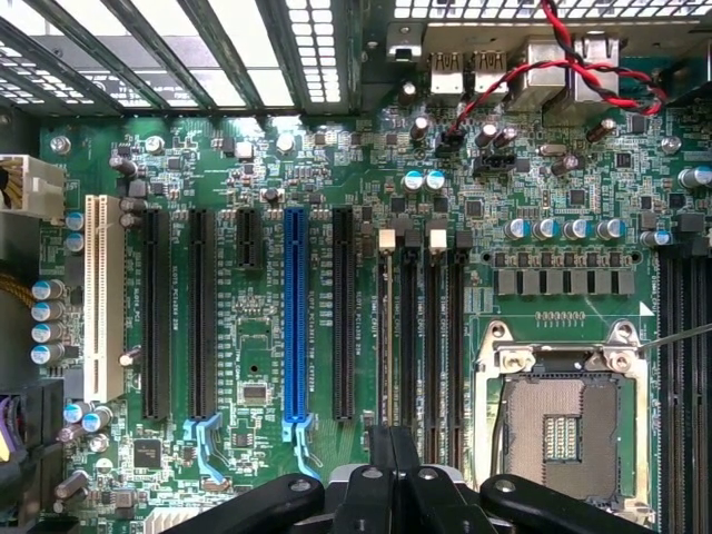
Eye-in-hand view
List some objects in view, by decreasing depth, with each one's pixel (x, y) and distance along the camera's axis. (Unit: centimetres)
1. black PCIe slot: [201, 328], 19.0 cm
2. cylindrical capacitor: [78, 481], 18.9 cm
3. black PCIe slot: [156, 278], 18.9 cm
4. black PCIe slot: [343, 218], 18.8 cm
5. cylindrical capacitor: [574, 229], 18.8 cm
6. cylindrical capacitor: [100, 416], 18.8 cm
7. cylindrical capacitor: [515, 229], 18.7 cm
8. cylindrical capacitor: [547, 228], 18.7 cm
9. cylindrical capacitor: [701, 176], 18.7 cm
10. cylindrical capacitor: [613, 228], 18.7 cm
11. cylindrical capacitor: [51, 288], 18.7 cm
12. cylindrical capacitor: [413, 180], 18.7 cm
13. cylindrical capacitor: [658, 238], 18.6 cm
14. cylindrical capacitor: [49, 332], 18.6 cm
15. cylindrical capacitor: [45, 310], 18.6 cm
16. cylindrical capacitor: [566, 164], 18.4 cm
17. cylindrical capacitor: [487, 132], 18.4 cm
18. cylindrical capacitor: [507, 135], 18.3 cm
19. cylindrical capacitor: [605, 127], 18.3 cm
20. white PCI slot: [104, 305], 18.0 cm

